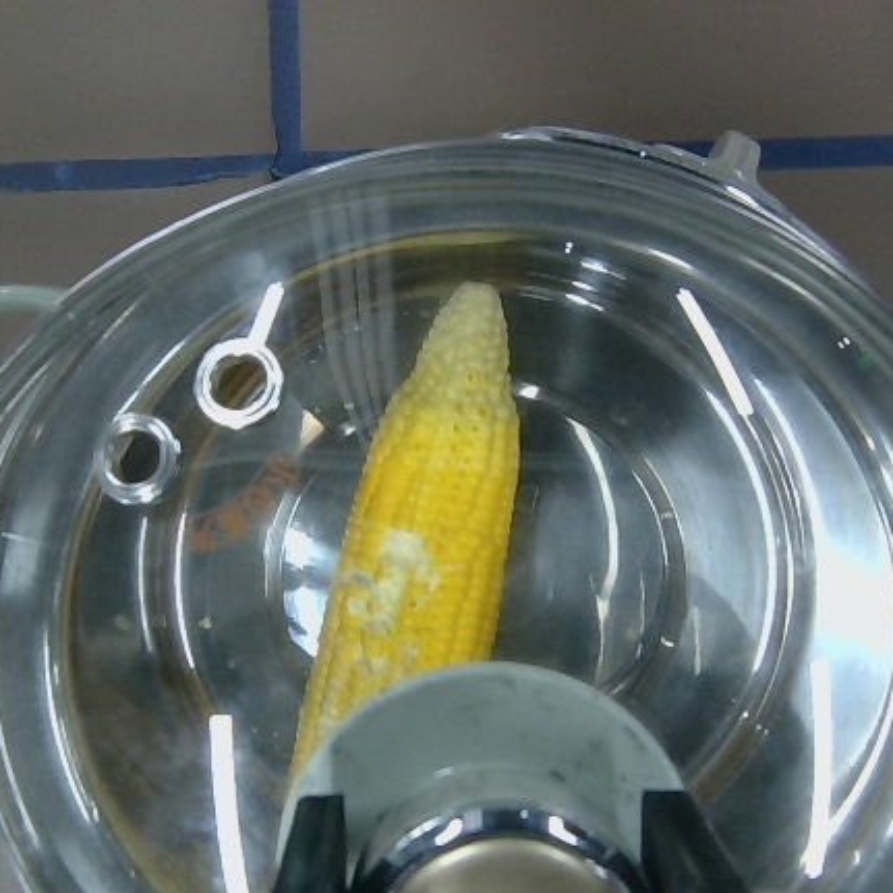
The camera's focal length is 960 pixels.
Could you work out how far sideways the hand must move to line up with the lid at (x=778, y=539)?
0.086 metres to the right
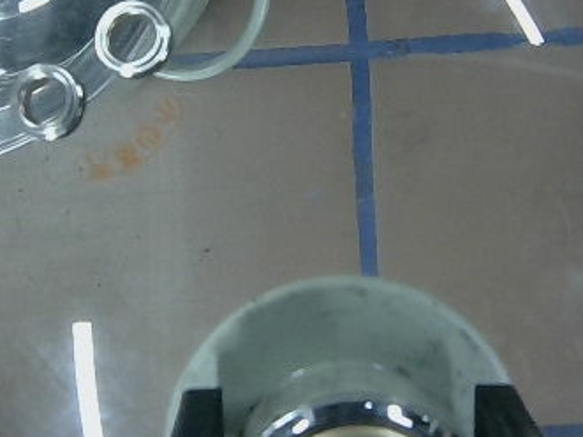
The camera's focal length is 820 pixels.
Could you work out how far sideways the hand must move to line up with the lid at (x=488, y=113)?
0.098 metres to the right
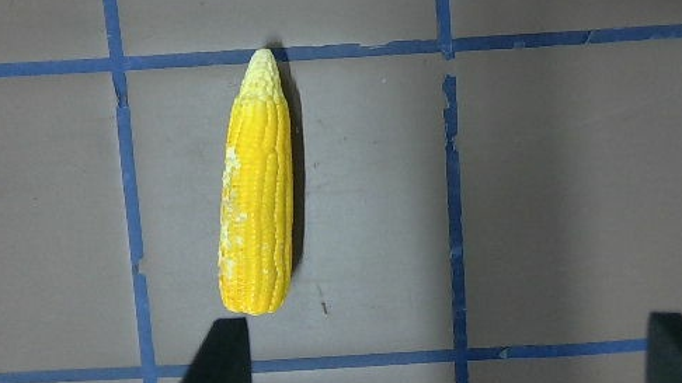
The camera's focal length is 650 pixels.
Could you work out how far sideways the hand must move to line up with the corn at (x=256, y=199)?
0.107 metres to the left
